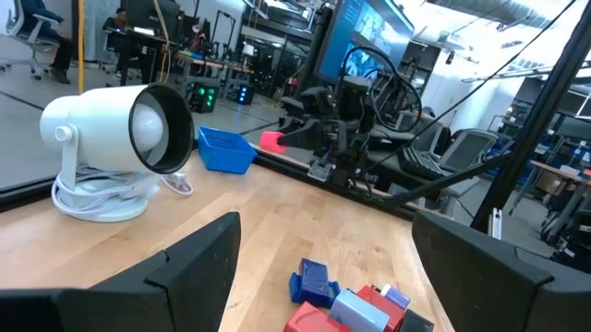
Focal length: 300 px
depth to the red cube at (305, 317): 12 inches
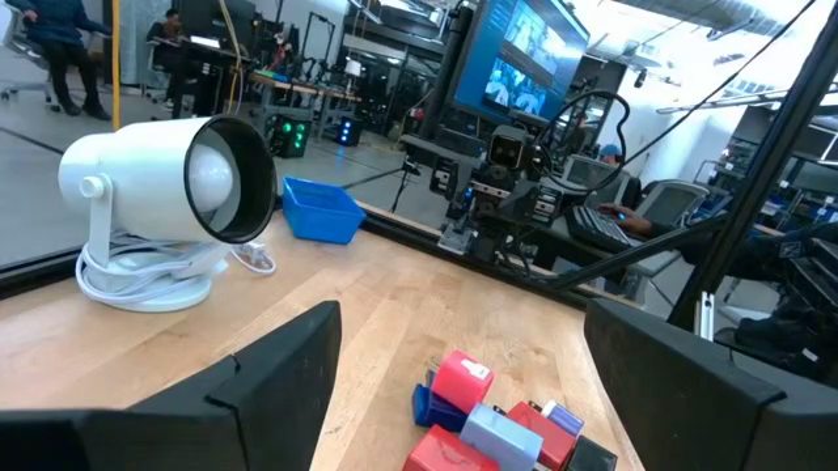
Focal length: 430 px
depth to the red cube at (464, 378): 13 inches
